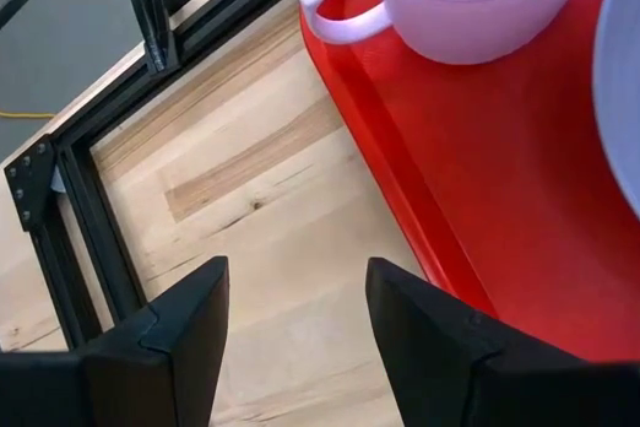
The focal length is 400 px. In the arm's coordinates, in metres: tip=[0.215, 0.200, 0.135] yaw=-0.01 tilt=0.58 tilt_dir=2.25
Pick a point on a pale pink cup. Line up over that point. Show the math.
Pale pink cup: pixel (465, 23)
Going straight down, the gripper lands at: (376, 261)
Offset right in the picture ≈ 0.048 m
Offset up in the picture ≈ 0.096 m
Picture right, in the arm's axes = (cos(yaw), sin(yaw)) = (cos(-0.01), sin(-0.01)) = (1.000, -0.010)
Picture up, in the arm's axes = (-sin(yaw), cos(yaw)) = (0.010, 1.000)
Move = offset right × picture right + offset up × picture up = 0.048 × (1.000, -0.010) + 0.096 × (0.010, 1.000) = (0.049, 0.096) m
Goal = tip + move = (0.215, 0.200) + (0.049, 0.096) = (0.264, 0.296) m
Length of the move = √(0.049² + 0.096²) = 0.108 m
Lined up already (within 0.02 m)? 0.108 ≥ 0.02, so no
